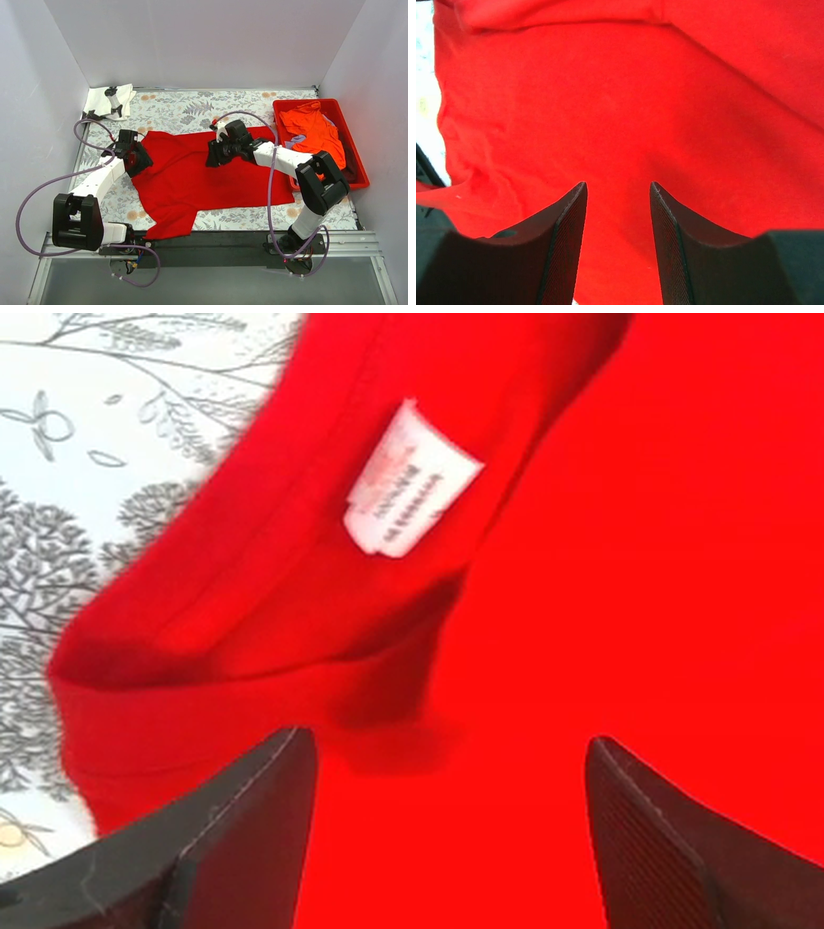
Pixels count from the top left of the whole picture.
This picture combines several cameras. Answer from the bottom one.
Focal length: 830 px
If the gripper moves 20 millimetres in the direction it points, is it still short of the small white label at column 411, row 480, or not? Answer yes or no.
Yes.
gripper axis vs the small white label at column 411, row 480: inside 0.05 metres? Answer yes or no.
Yes.
